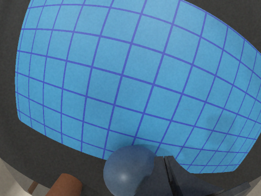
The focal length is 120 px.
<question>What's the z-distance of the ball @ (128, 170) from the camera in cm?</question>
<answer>9.4cm</answer>
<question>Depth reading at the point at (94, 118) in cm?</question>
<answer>14.0cm</answer>
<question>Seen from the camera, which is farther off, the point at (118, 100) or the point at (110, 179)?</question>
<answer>the point at (118, 100)</answer>
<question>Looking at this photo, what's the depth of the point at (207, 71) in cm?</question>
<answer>11.4cm</answer>
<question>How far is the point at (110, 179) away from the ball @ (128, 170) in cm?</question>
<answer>2.1cm</answer>
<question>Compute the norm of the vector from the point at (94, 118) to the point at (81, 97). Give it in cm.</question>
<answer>3.0cm</answer>
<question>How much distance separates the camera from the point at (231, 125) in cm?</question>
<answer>13.1cm</answer>
